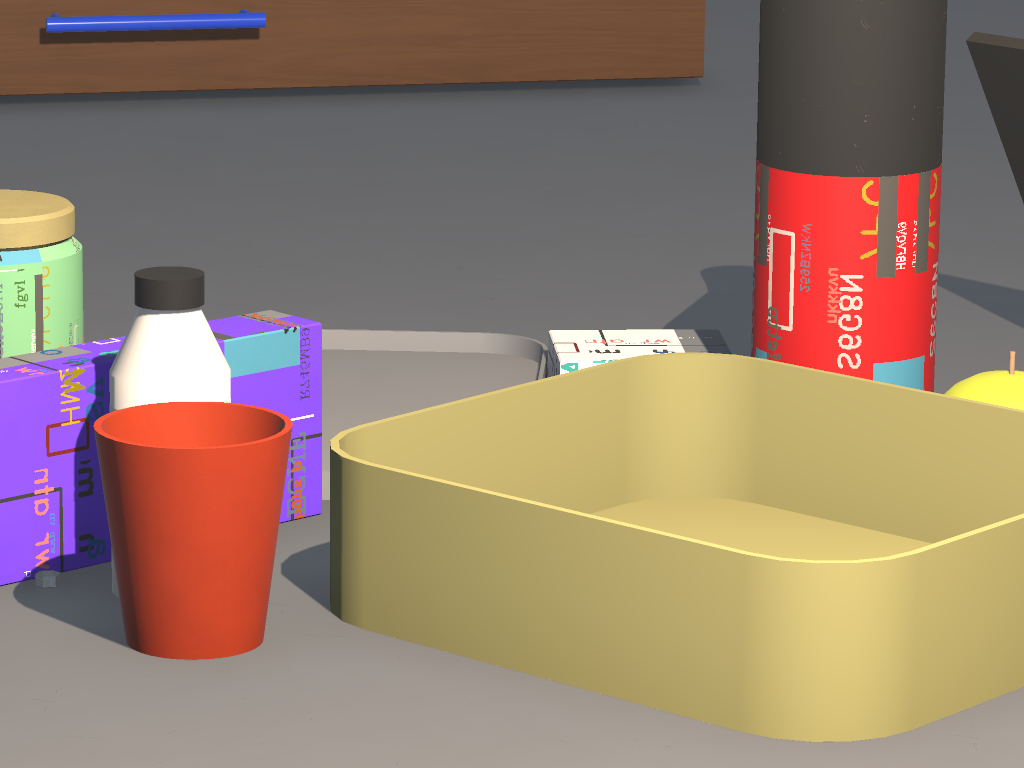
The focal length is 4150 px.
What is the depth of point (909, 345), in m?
1.960
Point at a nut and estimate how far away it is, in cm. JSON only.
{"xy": [48, 579], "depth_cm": 180.5}
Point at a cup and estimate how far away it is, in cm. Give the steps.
Position in the image: (193, 522)
Endpoints: (109, 530), (277, 530)
Size in pixels = 277 - 109 = 168 px
Real size ~ 6.9 cm
Distance = focal length * real size / size in pixels = 4150 * 6.9 / 168 = 170.4 cm
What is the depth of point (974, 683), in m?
1.655
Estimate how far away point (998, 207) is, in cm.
268.6
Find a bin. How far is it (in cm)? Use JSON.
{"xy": [685, 596], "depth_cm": 162.9}
